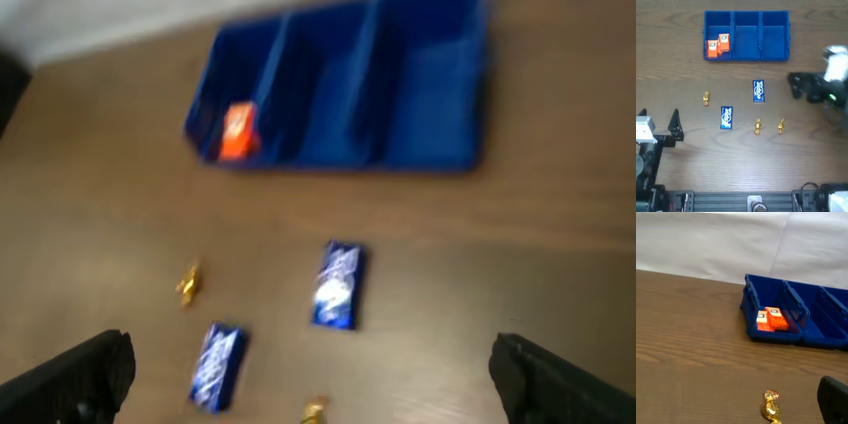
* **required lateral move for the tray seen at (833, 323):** right
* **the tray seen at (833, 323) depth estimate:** 42.3cm
